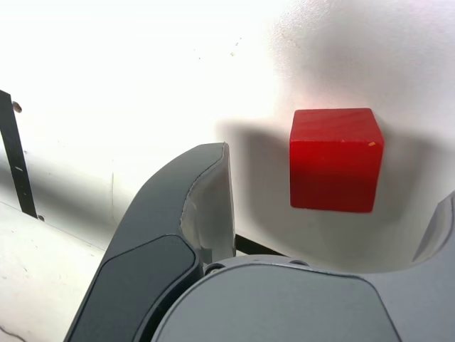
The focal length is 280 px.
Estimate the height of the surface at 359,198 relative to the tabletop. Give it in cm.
3.9
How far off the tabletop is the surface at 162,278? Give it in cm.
12.3
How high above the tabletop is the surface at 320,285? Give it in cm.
12.0
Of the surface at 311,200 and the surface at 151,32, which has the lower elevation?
surface at 151,32
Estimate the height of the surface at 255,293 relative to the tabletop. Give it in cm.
12.4
